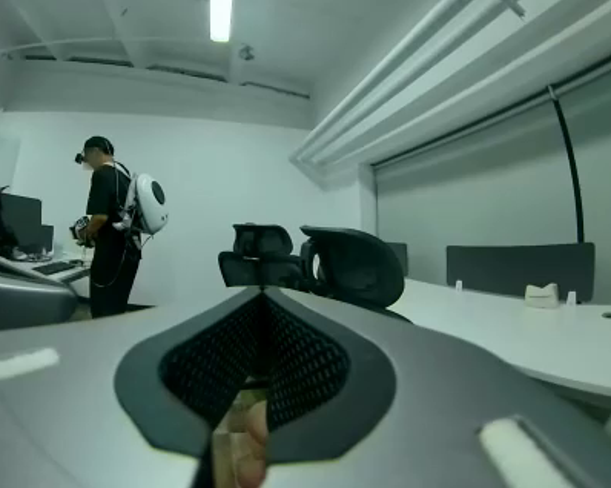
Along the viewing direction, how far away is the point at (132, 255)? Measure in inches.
approximately 48.8 in
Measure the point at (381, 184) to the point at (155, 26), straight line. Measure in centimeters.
approximately 309.9 cm
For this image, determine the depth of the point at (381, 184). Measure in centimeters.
approximately 226.7 cm
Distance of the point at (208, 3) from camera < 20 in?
no
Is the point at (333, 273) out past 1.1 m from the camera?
no
